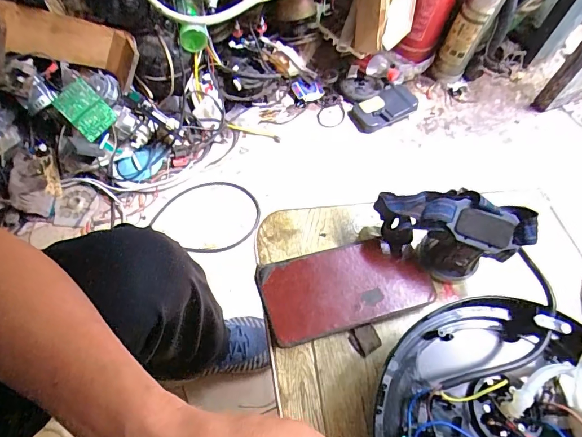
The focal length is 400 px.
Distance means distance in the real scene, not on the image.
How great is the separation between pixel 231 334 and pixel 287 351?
403mm

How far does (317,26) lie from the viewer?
1.089 metres

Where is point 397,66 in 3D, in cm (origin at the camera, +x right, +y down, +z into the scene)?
(30.9, -45.0, 122.9)

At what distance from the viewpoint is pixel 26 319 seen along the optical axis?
239 mm

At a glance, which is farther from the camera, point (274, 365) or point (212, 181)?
point (212, 181)

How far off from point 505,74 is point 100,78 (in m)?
1.233

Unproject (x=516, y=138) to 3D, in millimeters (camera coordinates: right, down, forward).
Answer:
(630, -223, 1208)

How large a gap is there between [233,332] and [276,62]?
73.9 centimetres

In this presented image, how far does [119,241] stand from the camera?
0.357 metres

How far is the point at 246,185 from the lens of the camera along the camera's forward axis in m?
1.040

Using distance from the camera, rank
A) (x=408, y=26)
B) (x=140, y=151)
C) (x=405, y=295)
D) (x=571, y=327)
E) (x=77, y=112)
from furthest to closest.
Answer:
(x=408, y=26) → (x=140, y=151) → (x=77, y=112) → (x=405, y=295) → (x=571, y=327)

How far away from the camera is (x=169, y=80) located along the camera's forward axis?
1.019m

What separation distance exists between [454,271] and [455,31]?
99.4 cm

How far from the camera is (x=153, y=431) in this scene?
0.211 meters

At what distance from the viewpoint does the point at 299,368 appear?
1.181ft

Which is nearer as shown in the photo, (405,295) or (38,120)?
(405,295)

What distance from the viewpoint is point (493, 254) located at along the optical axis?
379 millimetres

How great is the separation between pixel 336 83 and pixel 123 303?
1.068 metres

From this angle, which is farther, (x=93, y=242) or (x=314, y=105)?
(x=314, y=105)

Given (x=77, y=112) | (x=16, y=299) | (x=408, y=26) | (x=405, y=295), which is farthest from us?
(x=408, y=26)

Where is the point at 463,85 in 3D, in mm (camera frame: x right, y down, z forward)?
(522, -407, 1295)

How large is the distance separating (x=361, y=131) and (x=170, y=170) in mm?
555

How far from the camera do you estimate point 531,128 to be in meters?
1.251
